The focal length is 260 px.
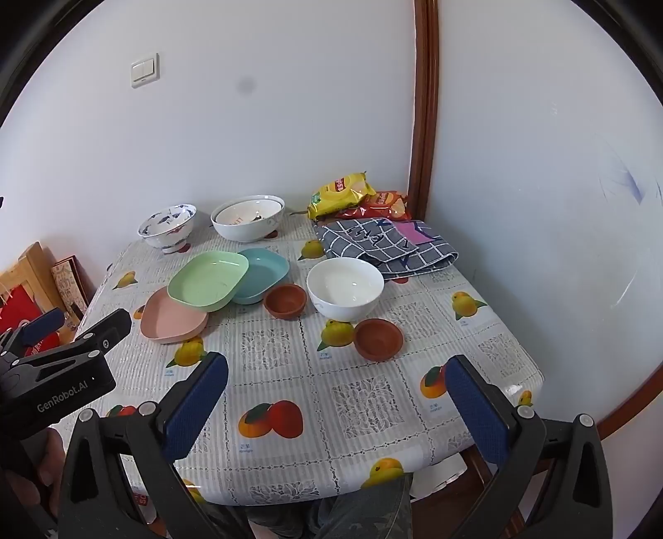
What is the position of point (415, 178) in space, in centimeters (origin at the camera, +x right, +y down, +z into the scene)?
(25.6, -34.1, 75.7)

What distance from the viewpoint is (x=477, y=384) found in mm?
83

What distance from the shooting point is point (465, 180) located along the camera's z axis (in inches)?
23.02

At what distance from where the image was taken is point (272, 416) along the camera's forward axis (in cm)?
28.3

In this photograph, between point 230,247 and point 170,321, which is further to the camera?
point 230,247

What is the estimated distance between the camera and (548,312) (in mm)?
398

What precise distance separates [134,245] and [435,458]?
0.91 metres

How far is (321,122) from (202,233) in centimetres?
46.4

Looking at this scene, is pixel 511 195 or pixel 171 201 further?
pixel 171 201

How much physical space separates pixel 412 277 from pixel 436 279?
5.3 cm

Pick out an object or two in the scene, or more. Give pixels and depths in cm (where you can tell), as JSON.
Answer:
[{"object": "green plate", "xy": [209, 279], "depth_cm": 43.4}, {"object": "white bowl", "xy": [345, 288], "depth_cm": 45.1}, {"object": "teal plate", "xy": [263, 271], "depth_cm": 50.4}, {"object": "pink plate", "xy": [171, 316], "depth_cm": 39.7}, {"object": "checked cloth", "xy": [387, 244], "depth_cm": 54.4}, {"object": "blue-patterned bowl", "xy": [167, 227]}]

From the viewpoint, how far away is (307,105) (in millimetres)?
578

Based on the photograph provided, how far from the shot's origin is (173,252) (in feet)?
1.89

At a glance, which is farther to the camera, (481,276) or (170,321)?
(481,276)

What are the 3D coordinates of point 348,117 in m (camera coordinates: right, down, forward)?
(0.032, -0.476, 0.624)

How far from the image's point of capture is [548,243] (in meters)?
0.38

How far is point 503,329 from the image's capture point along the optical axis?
38.7cm

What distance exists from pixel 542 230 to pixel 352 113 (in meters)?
0.58
